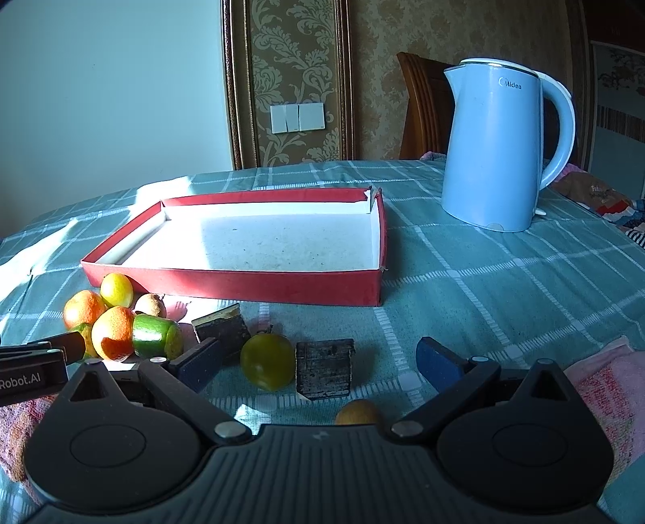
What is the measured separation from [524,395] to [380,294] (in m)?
0.192

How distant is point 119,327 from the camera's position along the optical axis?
17.6cm

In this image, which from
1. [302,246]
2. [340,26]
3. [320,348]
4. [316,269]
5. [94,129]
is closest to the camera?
[320,348]

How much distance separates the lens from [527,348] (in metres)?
0.184

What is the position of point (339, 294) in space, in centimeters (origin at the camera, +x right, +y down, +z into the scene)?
(1.5, 2.0, 23.0)

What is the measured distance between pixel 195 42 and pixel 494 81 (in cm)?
81.8

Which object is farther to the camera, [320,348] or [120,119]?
[120,119]

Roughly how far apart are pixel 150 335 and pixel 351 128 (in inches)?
37.31

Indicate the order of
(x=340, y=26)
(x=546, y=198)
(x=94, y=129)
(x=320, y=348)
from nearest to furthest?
(x=320, y=348) → (x=546, y=198) → (x=94, y=129) → (x=340, y=26)

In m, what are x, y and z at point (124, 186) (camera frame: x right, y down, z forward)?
(-0.619, -0.258, 0.789)

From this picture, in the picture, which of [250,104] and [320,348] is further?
[250,104]

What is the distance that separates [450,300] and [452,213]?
0.201m

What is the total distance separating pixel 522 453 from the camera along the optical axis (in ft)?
0.133

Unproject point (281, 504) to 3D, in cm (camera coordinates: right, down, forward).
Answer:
(-0.6, 3.7, 3.6)

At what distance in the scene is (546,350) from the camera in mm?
178

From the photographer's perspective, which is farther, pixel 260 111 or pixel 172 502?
pixel 260 111

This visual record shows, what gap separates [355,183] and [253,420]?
45.2 cm

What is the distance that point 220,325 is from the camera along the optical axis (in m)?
0.181

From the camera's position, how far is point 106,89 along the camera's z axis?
619 millimetres

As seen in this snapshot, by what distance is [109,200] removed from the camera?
0.573 m

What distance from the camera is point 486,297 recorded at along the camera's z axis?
240mm

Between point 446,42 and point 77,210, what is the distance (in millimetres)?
1471

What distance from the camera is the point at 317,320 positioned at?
229 millimetres
